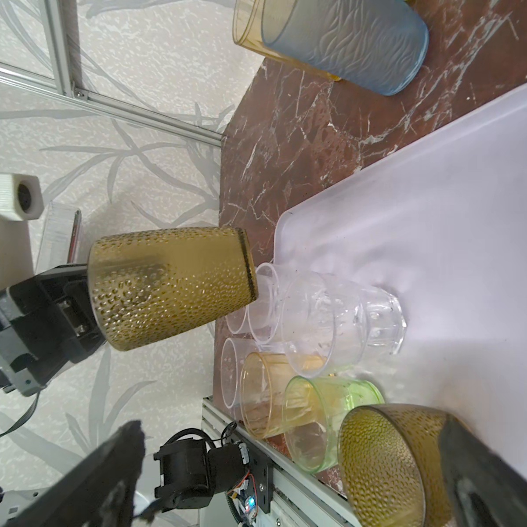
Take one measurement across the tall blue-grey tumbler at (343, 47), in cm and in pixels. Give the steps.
Actual size ≈ 14.8 cm
Edges: (268, 47), (427, 47)
Size in pixels = 427 - 268 = 159 px
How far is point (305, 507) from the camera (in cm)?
37.9
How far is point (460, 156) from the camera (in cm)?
23.9
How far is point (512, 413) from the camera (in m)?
0.194
